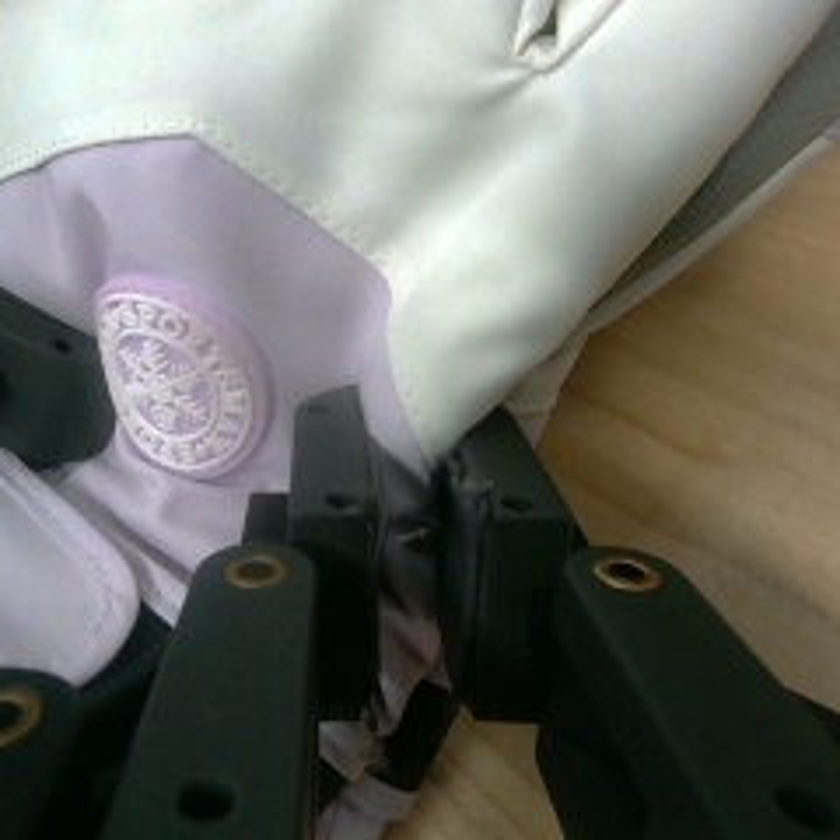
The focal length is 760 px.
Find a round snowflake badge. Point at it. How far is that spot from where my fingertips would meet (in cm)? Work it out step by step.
Where the fingertips would meet: pixel (381, 463), depth ~ 11.2 cm
Round snowflake badge: pixel (183, 379), depth ~ 9.2 cm
Ahead = object depth - fingertip depth = 9.2 - 11.2 = -2.0 cm
Right of the fingertips ~ -2.5 cm
Down from the fingertips ~ -1.1 cm
Distance = sqrt(ahead**2 + right**2 + down**2) = sqrt((-2.0)**2 + (-2.5)**2 + (-1.1)**2) = 3.4 cm
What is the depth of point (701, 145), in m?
0.076
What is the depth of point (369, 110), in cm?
8.0
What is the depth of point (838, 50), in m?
0.080
